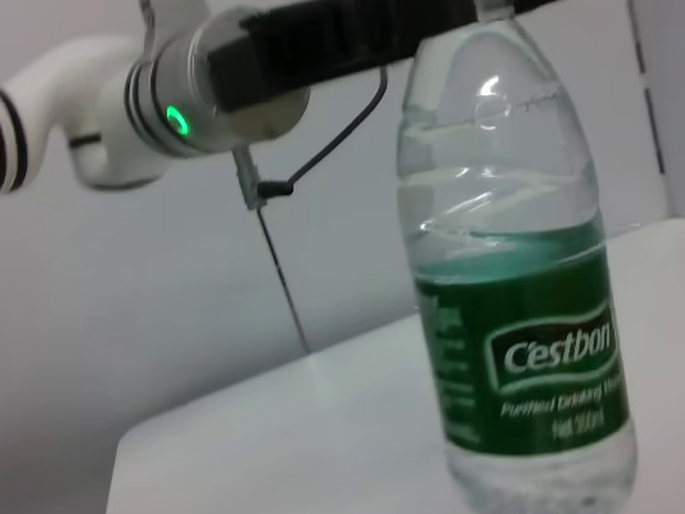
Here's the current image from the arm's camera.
| more distant of pixel (377, 433) / pixel (361, 372) | Pixel (361, 372) |
| straight-line distance pixel (410, 301) to pixel (54, 292) | 0.343 metres |
| pixel (410, 301) rearward offset from pixel (354, 464) | 0.252 metres |
